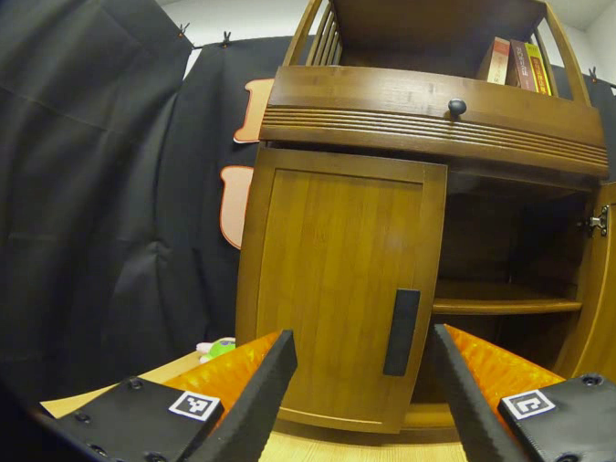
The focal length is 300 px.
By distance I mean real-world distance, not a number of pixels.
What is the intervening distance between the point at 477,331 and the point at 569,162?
574mm

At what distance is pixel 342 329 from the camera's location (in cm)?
39.9

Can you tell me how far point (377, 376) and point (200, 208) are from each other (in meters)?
0.929

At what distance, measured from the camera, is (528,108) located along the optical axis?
0.317 metres

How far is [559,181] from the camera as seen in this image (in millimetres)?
318

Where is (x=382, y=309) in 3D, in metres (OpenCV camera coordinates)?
(0.100, 0.127, 0.385)

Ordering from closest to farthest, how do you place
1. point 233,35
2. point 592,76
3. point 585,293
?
point 585,293 < point 592,76 < point 233,35

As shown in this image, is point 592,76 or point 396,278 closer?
point 396,278

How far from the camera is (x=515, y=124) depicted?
0.324m

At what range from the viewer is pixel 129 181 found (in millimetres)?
865

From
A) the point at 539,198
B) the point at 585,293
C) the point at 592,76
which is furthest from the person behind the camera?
the point at 592,76

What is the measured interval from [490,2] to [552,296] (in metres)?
0.806

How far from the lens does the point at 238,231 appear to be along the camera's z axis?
0.966 metres

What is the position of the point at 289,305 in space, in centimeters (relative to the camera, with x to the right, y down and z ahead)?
(-3.0, 12.4, 41.7)

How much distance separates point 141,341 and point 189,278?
13.91 inches

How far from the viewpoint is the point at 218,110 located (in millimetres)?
1041

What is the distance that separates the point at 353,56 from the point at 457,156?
686 millimetres

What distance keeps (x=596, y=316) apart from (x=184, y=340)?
4.145 feet

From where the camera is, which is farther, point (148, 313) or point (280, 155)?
point (148, 313)

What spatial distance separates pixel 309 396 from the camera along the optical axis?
16.41 inches

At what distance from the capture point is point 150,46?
0.778 m

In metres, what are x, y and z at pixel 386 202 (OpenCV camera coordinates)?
(0.107, -0.044, 0.386)

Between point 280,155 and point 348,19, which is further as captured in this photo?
point 348,19
